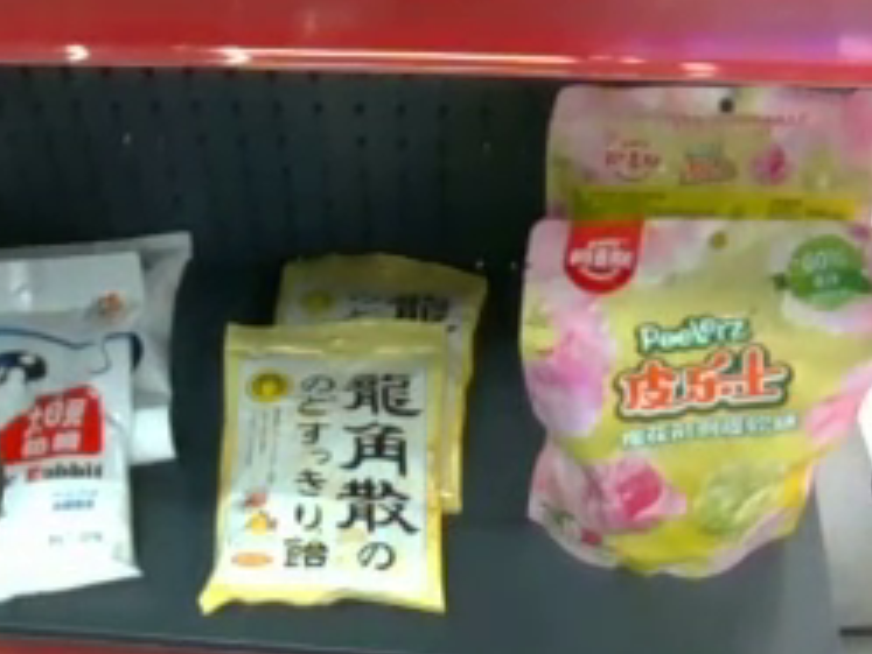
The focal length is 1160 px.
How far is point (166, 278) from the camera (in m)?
0.757
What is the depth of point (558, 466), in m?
0.608
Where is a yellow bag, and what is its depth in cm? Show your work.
Pixel: (330, 498)
Endpoints: (222, 463), (436, 469)
Size in pixels = sqrt((436 - 222)^2 + (469 - 463)^2) = 214 px
Real size: about 12.2 cm
Distance = focal length * real size / size in pixels = 1160 * 12.2 / 214 = 66.1 cm
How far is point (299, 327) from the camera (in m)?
0.713
